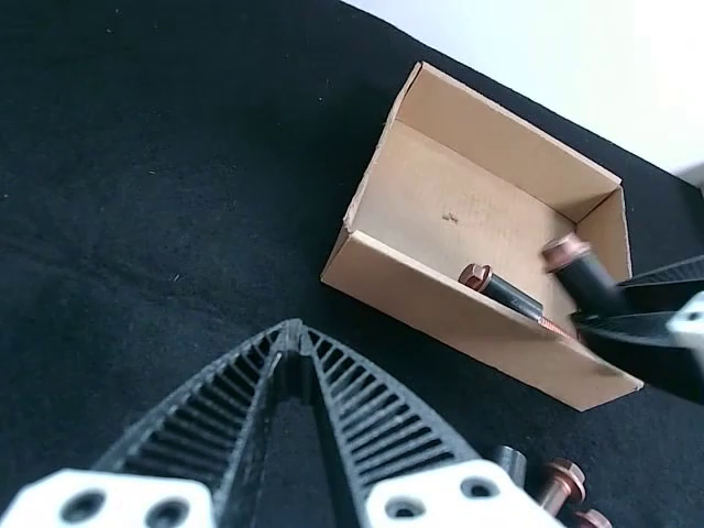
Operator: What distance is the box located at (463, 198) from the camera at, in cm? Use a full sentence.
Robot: The box located at (463, 198) is at a depth of 33.7 centimeters.
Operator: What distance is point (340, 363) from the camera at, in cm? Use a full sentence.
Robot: Point (340, 363) is at a depth of 10.8 centimeters.
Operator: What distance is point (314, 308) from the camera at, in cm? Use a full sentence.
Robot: Point (314, 308) is at a depth of 22.9 centimeters.
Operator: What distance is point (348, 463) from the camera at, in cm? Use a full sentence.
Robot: Point (348, 463) is at a depth of 8.4 centimeters.
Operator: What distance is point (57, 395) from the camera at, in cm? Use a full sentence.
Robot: Point (57, 395) is at a depth of 17.3 centimeters.
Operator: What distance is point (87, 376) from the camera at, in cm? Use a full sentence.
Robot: Point (87, 376) is at a depth of 18.0 centimeters.
